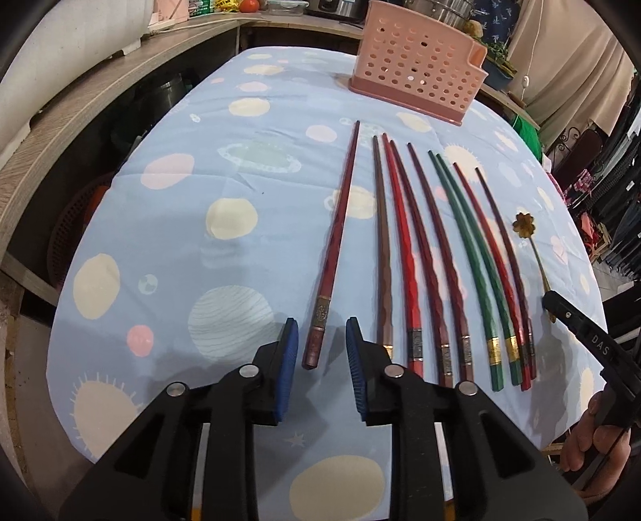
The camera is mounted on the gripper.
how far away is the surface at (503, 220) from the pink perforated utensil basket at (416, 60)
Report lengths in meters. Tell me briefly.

Around 0.231 meters, point to point.

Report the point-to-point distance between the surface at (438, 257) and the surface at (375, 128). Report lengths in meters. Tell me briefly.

Around 0.161 meters, point to point.

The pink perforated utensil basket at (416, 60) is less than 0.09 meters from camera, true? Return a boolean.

False

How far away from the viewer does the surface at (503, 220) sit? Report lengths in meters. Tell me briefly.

0.211 meters, roughly.

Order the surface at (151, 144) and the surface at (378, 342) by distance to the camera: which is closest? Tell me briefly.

The closer one is the surface at (378, 342).

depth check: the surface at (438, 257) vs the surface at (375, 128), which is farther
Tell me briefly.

The surface at (375, 128), it's more distant.

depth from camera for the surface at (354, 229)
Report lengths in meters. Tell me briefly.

0.167 meters.

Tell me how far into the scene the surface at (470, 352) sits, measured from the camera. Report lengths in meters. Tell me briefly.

I'd say 0.134 meters.

